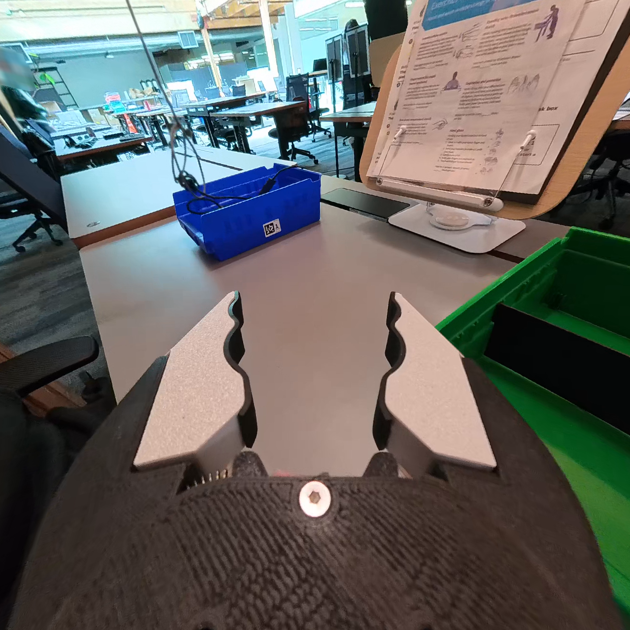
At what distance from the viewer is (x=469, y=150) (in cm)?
39.6

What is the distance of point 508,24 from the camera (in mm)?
350

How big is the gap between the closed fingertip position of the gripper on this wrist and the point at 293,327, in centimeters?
23.7

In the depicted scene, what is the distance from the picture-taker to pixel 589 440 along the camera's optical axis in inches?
9.09

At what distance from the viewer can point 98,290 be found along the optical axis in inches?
20.83

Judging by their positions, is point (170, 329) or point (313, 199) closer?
point (170, 329)

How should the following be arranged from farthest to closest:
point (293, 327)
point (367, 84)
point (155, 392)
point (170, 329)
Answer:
point (367, 84) → point (170, 329) → point (293, 327) → point (155, 392)

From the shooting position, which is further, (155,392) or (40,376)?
(40,376)

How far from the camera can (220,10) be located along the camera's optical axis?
4.97 metres

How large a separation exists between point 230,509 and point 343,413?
0.805ft

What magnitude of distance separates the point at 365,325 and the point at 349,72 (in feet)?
10.35

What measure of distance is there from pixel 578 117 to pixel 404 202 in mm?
371

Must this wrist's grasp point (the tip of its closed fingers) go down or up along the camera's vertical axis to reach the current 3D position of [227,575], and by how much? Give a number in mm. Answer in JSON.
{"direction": "down", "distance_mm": 55}

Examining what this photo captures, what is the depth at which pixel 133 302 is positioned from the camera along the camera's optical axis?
18.98 inches

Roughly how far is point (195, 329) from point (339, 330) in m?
0.28

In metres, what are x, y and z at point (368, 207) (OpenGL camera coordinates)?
(0.137, 0.272, -0.672)

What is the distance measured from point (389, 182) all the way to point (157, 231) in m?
0.62

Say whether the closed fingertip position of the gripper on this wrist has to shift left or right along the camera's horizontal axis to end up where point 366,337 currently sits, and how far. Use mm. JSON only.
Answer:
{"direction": "right", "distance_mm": 69}

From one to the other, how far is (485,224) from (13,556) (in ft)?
2.53

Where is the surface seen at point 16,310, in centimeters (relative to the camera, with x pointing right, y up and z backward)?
(-218.0, 3.2, -192.9)

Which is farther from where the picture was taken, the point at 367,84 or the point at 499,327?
the point at 367,84

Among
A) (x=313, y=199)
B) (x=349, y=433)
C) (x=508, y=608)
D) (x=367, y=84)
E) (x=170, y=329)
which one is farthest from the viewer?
(x=367, y=84)

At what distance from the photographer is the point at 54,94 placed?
4.42 m

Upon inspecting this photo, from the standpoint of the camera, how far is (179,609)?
0.04 meters

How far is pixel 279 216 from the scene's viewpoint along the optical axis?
0.57m

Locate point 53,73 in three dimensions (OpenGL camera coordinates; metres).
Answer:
(-4.332, 4.006, -4.387)

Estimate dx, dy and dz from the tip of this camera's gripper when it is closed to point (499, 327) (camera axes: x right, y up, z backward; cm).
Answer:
(19.0, -2.7, -11.8)
